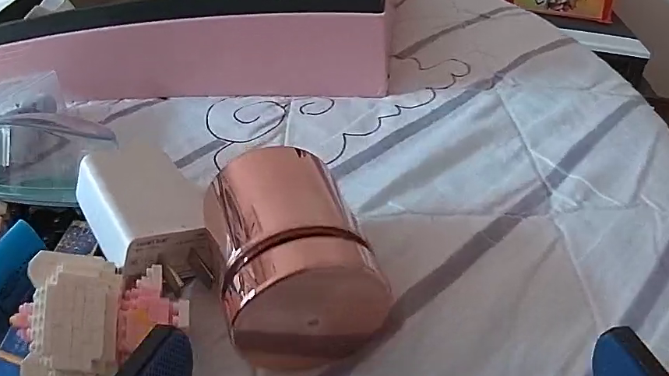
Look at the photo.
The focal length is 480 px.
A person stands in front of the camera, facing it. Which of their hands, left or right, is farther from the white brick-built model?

Left.

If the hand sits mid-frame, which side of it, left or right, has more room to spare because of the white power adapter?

Right.

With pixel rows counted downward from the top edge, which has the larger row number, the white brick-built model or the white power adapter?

The white brick-built model.

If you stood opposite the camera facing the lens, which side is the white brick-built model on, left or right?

Right.

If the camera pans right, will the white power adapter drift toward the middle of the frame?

No.

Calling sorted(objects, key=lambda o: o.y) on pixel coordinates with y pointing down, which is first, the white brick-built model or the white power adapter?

The white power adapter.

